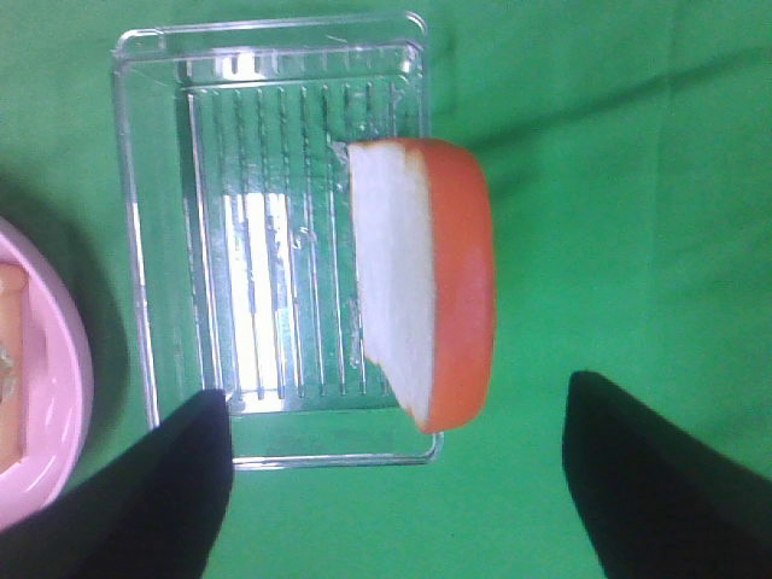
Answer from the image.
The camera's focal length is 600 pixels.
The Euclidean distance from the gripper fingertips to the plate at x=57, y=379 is 266 mm.
